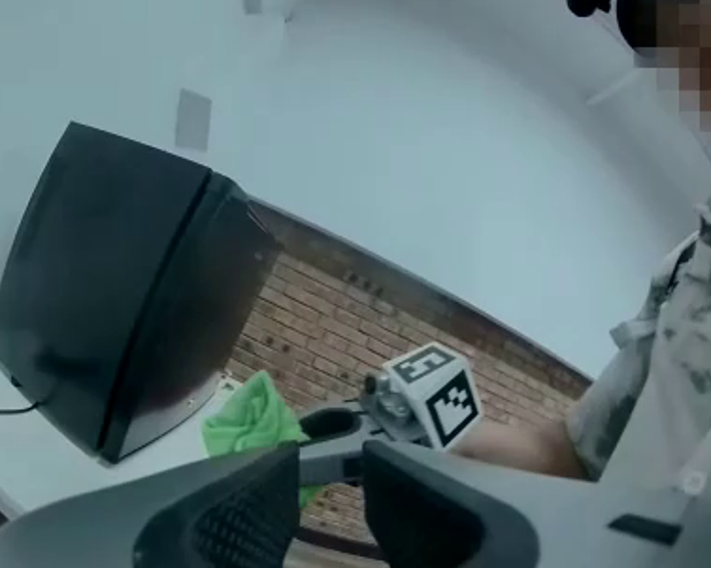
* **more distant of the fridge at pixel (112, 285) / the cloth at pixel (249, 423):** The fridge
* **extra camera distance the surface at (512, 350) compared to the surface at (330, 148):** 25.5 centimetres
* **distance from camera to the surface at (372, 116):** 118.8 centimetres
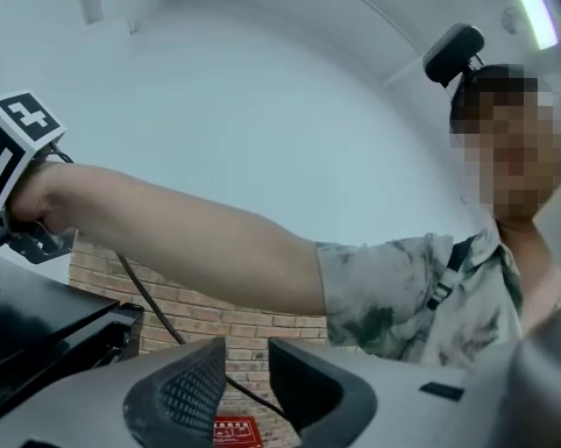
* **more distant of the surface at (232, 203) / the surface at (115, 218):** The surface at (232, 203)
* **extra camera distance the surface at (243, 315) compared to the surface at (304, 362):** 60.3 centimetres
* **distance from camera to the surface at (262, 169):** 65.1 centimetres
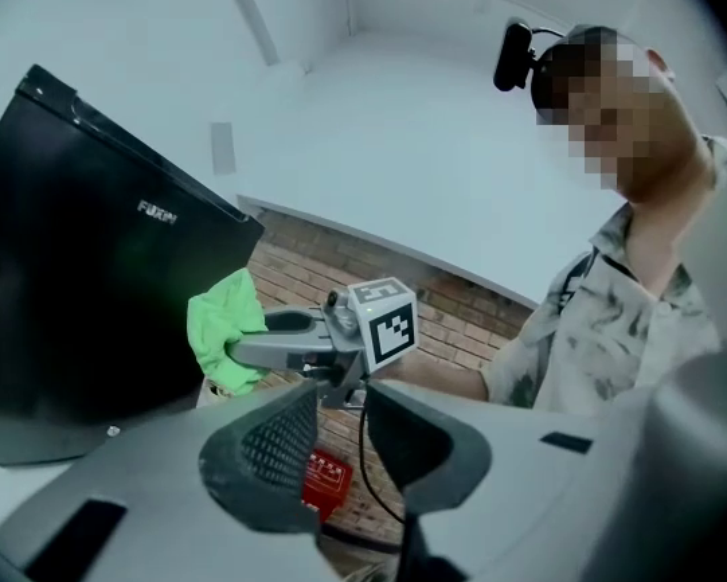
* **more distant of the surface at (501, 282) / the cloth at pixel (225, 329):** The surface at (501, 282)
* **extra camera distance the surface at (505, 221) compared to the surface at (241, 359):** 51.7 centimetres
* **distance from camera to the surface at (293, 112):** 76.1 centimetres
